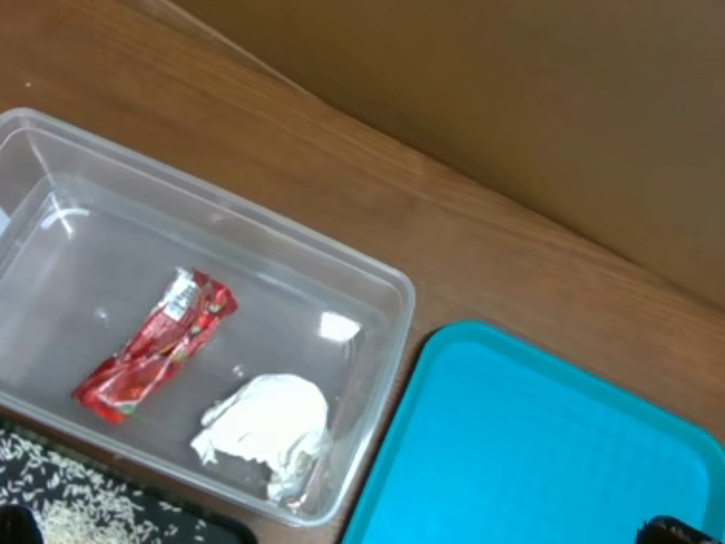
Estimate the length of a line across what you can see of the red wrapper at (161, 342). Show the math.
True size ~ 13.1 cm
Edge pixels: (99, 415), (214, 281)
Size in pixels = sqrt((214 - 99)**2 + (415 - 281)**2) = 177 px
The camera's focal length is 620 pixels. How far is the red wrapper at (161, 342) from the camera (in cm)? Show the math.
Distance = focal length * true size / size in pixels = 620 * 13.1 / 177 = 45.9 cm
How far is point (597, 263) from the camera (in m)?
0.601
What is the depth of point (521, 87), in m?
0.480
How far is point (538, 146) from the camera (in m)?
0.526
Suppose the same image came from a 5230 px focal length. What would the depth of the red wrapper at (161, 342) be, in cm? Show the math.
Distance = focal length * true size / size in pixels = 5230 * 13.1 / 177 = 387.1 cm
